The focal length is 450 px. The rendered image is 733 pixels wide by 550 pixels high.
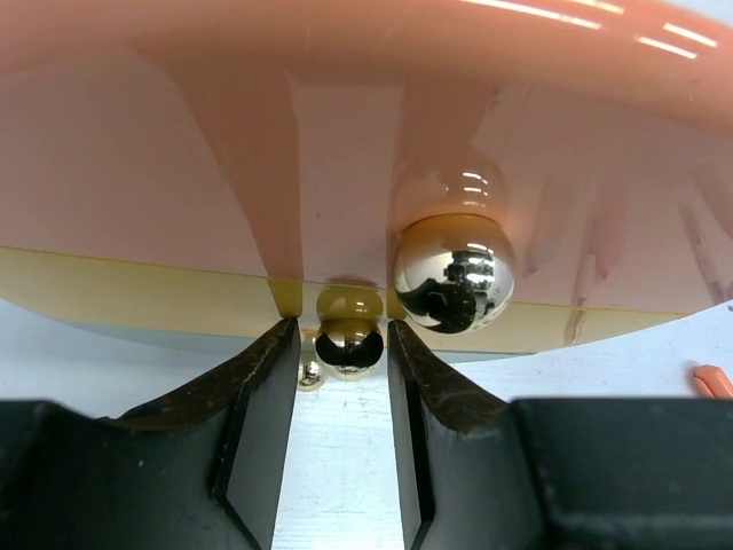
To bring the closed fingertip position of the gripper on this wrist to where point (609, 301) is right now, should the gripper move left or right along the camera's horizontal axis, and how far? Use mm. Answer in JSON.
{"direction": "right", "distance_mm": 76}

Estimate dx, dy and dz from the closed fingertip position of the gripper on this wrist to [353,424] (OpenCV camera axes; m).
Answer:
(0.002, 0.073, 0.127)

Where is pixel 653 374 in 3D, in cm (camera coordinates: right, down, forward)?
(23.2, 7.4, 34.9)

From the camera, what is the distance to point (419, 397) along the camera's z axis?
0.08m

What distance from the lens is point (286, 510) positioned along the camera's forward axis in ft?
0.83

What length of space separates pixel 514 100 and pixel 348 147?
0.080 ft

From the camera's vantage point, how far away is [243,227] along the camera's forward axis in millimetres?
92

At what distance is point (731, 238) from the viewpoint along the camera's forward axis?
0.298 ft

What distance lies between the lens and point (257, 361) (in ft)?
0.34

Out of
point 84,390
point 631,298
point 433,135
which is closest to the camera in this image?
point 433,135

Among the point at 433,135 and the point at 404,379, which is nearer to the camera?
the point at 433,135

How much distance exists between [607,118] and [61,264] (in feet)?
0.39

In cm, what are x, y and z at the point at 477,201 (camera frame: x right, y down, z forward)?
(2.1, -1.4, 8.1)

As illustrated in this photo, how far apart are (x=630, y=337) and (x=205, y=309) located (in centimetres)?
34.0

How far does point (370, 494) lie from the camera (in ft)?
0.88

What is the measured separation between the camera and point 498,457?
4.0 centimetres

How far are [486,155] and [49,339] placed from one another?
26.5cm

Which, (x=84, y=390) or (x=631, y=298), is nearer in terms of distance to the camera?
(x=631, y=298)

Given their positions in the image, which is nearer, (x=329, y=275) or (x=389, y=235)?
(x=389, y=235)

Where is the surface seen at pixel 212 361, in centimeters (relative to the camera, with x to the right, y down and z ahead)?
(-8.6, 4.9, 26.5)

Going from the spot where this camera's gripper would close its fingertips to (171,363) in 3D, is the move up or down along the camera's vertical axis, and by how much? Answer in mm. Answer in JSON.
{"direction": "down", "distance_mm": 32}

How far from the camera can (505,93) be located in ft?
0.19

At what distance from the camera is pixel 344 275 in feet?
0.37

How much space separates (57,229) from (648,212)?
0.12 metres

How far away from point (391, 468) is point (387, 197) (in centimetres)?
23.5

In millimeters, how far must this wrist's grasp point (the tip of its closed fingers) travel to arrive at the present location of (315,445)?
145

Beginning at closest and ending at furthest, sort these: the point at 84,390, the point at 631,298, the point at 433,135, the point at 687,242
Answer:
1. the point at 433,135
2. the point at 687,242
3. the point at 631,298
4. the point at 84,390
